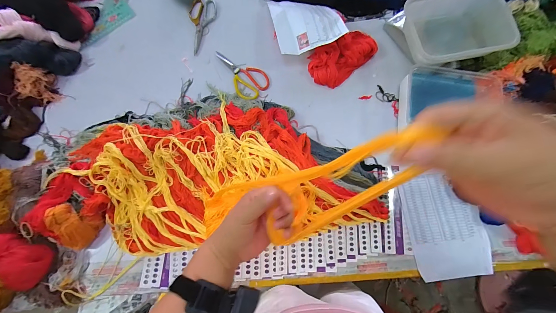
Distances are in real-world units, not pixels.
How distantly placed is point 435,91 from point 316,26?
15.59 inches

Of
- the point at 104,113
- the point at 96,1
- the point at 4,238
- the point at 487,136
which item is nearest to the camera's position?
the point at 487,136

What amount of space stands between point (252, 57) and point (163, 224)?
1.870 feet

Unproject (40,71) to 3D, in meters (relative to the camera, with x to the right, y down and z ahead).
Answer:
(-0.703, -0.250, 0.702)

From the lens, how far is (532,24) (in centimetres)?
75.1

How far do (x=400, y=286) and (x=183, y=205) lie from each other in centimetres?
118.2

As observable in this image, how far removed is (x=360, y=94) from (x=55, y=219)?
881 millimetres

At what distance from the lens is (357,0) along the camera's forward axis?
824 millimetres

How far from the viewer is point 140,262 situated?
62.7 cm

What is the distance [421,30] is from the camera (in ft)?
2.482

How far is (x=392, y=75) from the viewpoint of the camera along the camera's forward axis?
30.47 inches

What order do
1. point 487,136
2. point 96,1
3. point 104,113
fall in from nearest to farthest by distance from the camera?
1. point 487,136
2. point 104,113
3. point 96,1

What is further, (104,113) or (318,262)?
(104,113)

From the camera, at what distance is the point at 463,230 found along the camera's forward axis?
660mm

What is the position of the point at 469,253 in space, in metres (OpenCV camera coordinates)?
(0.523, 0.265, 0.648)

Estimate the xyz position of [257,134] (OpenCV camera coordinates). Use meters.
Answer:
(-0.057, -0.060, 0.659)

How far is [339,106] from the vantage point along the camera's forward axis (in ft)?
2.443

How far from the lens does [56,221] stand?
0.560 metres

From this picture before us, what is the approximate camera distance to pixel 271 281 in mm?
622

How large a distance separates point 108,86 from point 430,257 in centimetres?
107.9

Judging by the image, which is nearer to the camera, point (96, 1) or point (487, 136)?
point (487, 136)

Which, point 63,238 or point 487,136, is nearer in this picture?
point 487,136

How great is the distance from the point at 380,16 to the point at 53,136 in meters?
1.120
